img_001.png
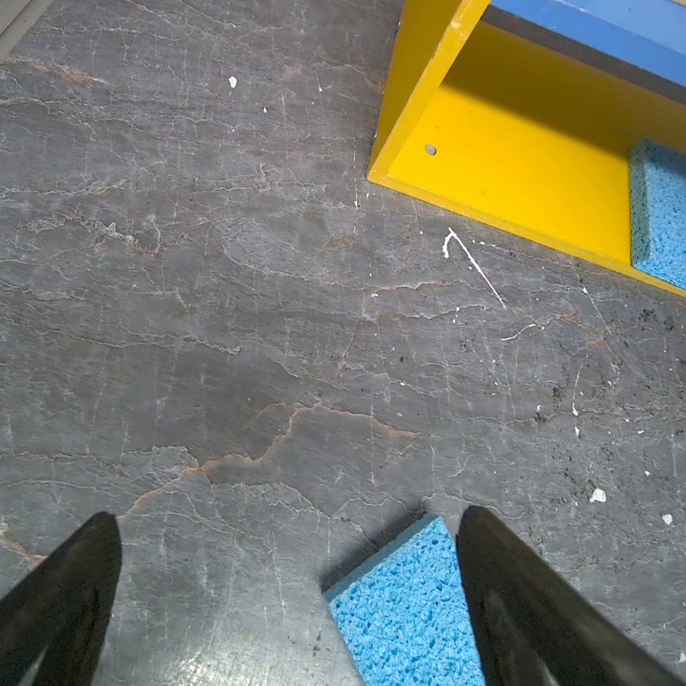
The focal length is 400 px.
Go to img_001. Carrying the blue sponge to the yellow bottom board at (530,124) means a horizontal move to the left in the frame.
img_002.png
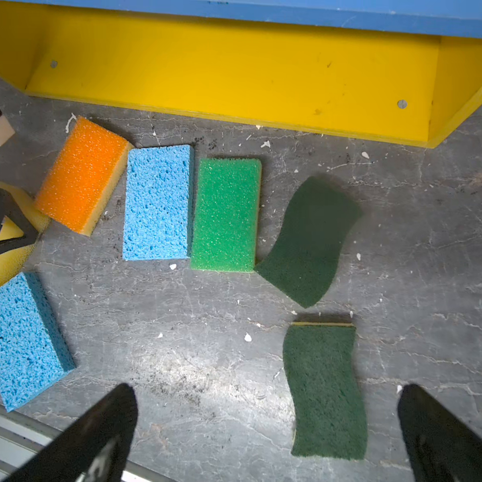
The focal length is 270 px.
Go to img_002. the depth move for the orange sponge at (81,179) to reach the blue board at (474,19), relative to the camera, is closer
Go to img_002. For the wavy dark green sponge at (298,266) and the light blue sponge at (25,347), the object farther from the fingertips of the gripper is the light blue sponge.
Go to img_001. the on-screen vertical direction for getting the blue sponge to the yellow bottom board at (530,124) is up
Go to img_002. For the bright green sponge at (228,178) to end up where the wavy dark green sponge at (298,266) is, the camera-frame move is 73 millimetres to the right, 87 millimetres down and 22 millimetres back.
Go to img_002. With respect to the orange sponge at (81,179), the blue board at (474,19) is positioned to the right in the frame.
